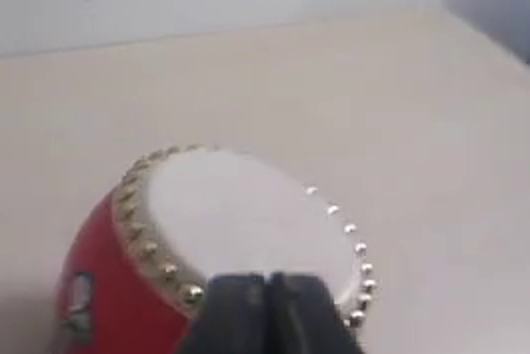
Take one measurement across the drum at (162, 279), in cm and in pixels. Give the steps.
Real size ≈ 14.1 cm
Edges: (58, 323), (337, 206)
Apparent size = √((337 − 58)² + (323 − 206)²) = 303 px
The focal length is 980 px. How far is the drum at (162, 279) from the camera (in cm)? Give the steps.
Depth = focal length × real size / apparent size = 980 × 14.1 / 303 = 45.6 cm
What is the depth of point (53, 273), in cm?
51.1
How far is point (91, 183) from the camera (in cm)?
58.3
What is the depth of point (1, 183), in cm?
55.3
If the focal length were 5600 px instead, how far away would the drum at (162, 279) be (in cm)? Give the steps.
Depth = focal length × real size / apparent size = 5600 × 14.1 / 303 = 260.6 cm
